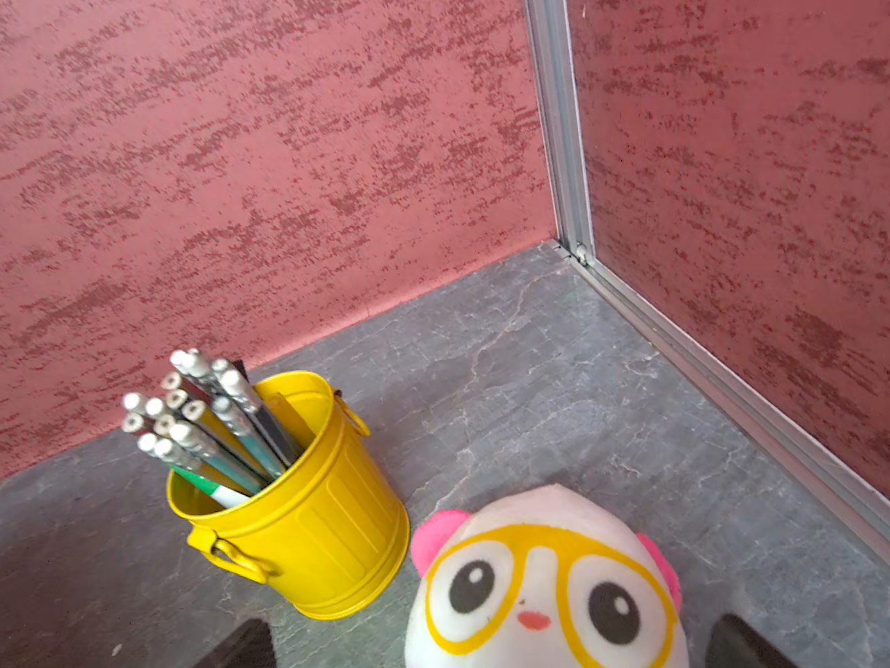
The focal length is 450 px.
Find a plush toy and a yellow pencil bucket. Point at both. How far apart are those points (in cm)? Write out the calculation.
Plush toy: pixel (547, 643), depth ≈ 16.5 cm
Yellow pencil bucket: pixel (315, 538), depth ≈ 23.8 cm
Offset across the image ≈ 11.3 cm
Depth offset = 23.8 − 16.5 = 7.3 cm
Total distance = √(offset across the image² + depth offset²) = √(11.3² + 7.3²) = 13.5 cm
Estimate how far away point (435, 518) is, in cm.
25.1
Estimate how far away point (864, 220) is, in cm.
23.4
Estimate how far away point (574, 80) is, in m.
0.47
